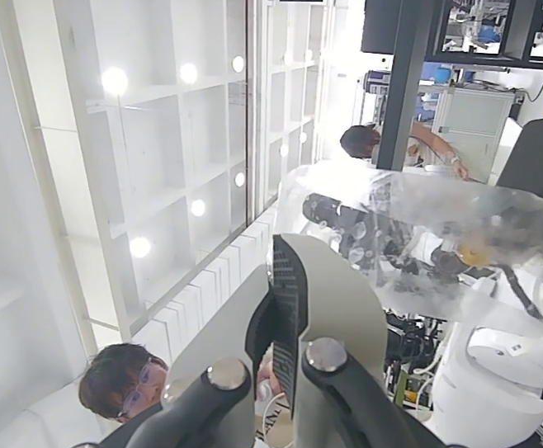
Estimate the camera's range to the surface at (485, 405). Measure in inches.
~14 inches
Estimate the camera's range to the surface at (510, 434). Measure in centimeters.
~37 centimeters
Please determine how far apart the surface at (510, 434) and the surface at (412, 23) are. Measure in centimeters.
~51 centimeters
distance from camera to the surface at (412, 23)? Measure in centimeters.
~54 centimeters
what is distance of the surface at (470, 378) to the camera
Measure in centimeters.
~36 centimeters
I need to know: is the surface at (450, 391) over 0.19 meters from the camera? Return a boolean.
True
